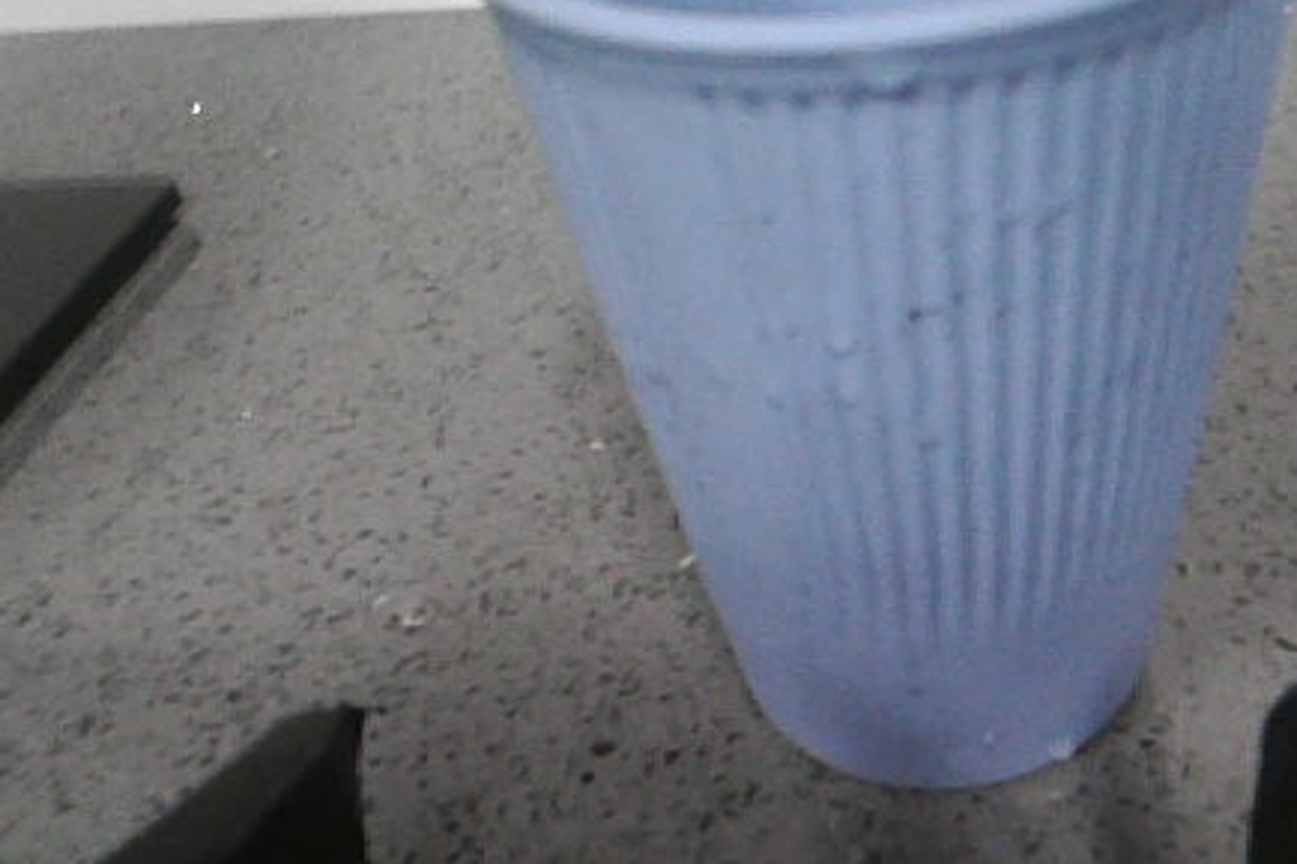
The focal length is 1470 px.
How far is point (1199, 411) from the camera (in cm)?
16.3
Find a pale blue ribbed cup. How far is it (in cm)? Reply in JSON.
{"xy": [892, 31], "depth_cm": 11.1}
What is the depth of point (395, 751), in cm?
19.9
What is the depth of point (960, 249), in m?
0.12
